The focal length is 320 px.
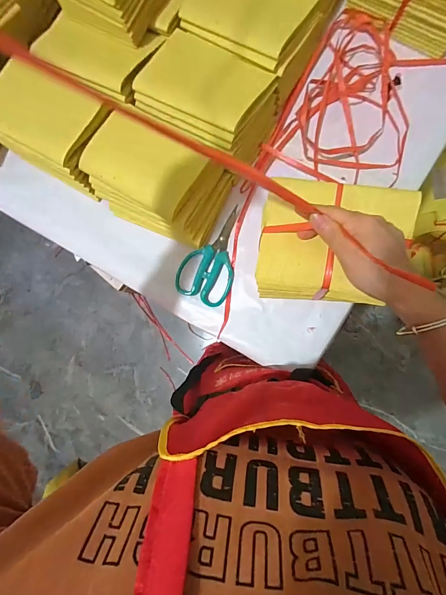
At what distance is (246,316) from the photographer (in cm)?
49.5

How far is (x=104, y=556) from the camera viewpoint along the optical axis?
16.4cm

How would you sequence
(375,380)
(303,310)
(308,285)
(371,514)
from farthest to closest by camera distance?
(375,380), (303,310), (308,285), (371,514)

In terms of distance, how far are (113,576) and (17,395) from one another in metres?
1.673

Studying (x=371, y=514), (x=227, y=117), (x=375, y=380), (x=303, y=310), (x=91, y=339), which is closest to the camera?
(x=371, y=514)

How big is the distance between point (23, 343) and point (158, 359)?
671mm

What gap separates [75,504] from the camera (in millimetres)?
197

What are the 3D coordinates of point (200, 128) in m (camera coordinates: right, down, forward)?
(-0.029, -0.223, 0.437)

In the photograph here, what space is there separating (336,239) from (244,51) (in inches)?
12.21

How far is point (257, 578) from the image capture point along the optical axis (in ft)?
0.510

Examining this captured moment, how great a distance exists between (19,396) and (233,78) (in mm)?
1637

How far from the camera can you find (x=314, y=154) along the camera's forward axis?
19.38 inches

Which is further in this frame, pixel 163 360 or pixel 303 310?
pixel 163 360

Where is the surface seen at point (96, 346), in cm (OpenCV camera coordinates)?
(-56.8, 22.4, 147.5)

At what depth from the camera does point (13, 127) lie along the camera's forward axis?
1.525ft

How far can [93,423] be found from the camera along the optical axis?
4.782 feet

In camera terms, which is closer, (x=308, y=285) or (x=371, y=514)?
(x=371, y=514)

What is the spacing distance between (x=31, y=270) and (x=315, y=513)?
5.568ft

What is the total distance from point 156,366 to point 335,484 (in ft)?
4.194

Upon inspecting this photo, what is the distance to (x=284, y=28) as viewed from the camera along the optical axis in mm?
429

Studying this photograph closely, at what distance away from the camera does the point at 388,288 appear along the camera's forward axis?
0.920 ft

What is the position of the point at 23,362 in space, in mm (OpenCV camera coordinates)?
(-933, 304, 1540)

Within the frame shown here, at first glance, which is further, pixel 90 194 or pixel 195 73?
pixel 90 194
